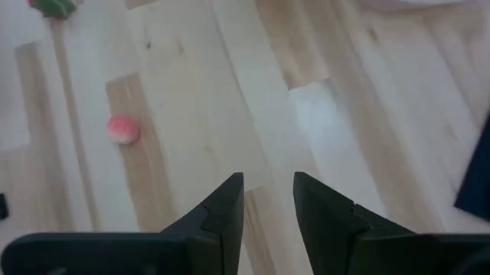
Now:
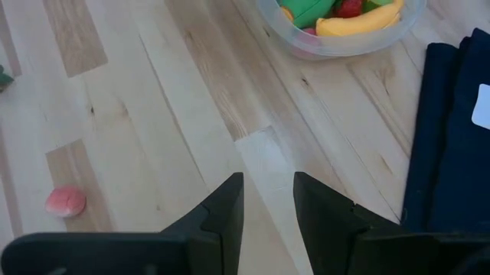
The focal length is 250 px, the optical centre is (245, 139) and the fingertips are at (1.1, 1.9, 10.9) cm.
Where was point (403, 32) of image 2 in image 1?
out of view
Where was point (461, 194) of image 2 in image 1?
out of view
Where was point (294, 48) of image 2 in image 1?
out of view
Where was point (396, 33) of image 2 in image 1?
out of view
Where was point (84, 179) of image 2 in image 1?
[139, 111]
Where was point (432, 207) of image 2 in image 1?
out of view
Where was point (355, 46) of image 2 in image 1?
out of view
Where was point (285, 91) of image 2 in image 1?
[348, 42]
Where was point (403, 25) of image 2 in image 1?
out of view
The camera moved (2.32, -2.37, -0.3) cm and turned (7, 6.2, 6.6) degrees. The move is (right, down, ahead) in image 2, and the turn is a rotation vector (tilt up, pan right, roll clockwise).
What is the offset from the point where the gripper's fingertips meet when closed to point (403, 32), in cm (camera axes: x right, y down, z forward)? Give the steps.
In image 1: out of view, so can't triangulate
Depth ≈ 25.3 cm
Right of the camera ≈ 16.2 cm
Down from the camera ≈ -11.0 cm
From the fingertips = (right, down, depth) - fingertips = (16.2, -11.0, 25.3) - (1.1, 1.9, 10.9) = (15.1, -12.9, 14.4) cm
Between the fingers? no
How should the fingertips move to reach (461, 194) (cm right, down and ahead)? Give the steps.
In image 1: out of view, so can't triangulate
Depth ≈ 23.8 cm
Right of the camera ≈ 20.8 cm
Down from the camera ≈ 5.3 cm
From the fingertips = (right, down, depth) - fingertips = (20.8, 5.3, 23.8) - (1.1, 1.9, 10.9) = (19.7, 3.4, 12.9) cm
Between the fingers? no
